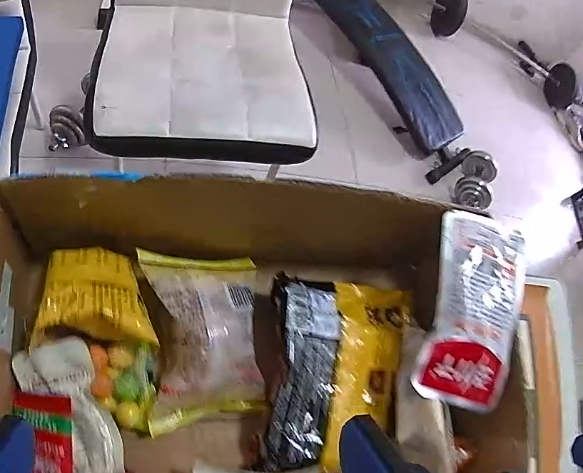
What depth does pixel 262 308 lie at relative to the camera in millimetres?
319

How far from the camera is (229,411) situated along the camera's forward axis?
0.28 metres

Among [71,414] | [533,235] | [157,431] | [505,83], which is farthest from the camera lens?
[505,83]

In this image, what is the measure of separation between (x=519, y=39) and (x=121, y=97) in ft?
8.06

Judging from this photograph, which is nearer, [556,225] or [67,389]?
[67,389]

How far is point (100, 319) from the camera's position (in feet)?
0.74

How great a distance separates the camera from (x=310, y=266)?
34.9 centimetres

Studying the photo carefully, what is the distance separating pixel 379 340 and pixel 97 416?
19.4 centimetres

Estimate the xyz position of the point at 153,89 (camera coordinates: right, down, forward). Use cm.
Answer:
(-23.8, -27.6, 74.6)

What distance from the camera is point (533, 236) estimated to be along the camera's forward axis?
5.330ft

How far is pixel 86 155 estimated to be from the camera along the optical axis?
42.42 inches

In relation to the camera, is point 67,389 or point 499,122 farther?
point 499,122

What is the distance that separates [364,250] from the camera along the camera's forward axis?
335mm

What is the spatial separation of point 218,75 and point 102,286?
2.195 ft

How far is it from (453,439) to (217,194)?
0.24 metres

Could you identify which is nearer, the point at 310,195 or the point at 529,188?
the point at 310,195

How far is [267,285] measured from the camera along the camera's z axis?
13.00 inches

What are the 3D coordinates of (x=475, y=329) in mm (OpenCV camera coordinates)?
(120, 54, 259)

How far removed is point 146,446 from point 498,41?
2778mm

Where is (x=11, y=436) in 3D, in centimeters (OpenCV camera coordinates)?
(-6.7, 4.9, 8.3)

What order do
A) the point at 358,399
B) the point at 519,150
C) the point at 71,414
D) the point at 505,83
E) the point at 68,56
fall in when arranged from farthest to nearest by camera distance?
the point at 505,83 > the point at 519,150 > the point at 68,56 > the point at 358,399 > the point at 71,414

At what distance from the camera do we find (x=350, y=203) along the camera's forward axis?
0.879 feet

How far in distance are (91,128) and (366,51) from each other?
1.06m
